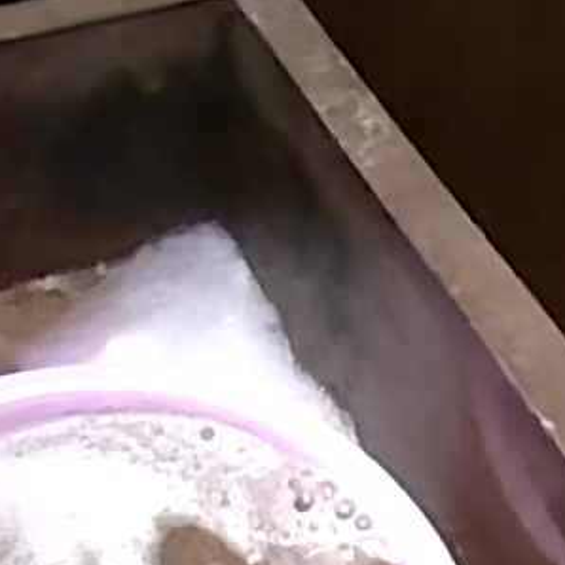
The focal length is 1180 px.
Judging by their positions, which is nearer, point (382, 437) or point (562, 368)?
point (562, 368)

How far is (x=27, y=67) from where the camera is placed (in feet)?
2.307

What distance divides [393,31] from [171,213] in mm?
236

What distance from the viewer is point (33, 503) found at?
0.595m

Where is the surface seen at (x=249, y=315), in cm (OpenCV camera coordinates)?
(-2.2, 2.2, 79.4)

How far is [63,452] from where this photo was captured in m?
0.615

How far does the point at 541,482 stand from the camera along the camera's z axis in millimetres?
519

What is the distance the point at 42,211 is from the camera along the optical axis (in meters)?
0.773

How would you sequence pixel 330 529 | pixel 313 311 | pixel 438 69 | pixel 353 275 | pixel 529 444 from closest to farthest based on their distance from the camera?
pixel 529 444
pixel 330 529
pixel 353 275
pixel 313 311
pixel 438 69

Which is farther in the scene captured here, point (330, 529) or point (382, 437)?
point (382, 437)

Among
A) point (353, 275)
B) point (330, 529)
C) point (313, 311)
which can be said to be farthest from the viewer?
point (313, 311)

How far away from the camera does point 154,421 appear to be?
630 millimetres

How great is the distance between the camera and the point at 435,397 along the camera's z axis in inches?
23.37

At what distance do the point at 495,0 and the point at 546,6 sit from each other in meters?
0.044

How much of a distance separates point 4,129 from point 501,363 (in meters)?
0.355

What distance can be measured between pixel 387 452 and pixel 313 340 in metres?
0.104

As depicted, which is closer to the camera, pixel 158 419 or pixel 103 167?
pixel 158 419

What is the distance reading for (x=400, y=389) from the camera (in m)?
0.629

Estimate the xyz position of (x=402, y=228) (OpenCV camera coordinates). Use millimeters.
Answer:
(62, -28, 603)

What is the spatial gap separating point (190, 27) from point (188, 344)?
209 mm

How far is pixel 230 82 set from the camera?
2.498ft

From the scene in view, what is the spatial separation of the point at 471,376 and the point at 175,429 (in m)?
0.163

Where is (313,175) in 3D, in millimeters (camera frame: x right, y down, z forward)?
(18, -62, 684)
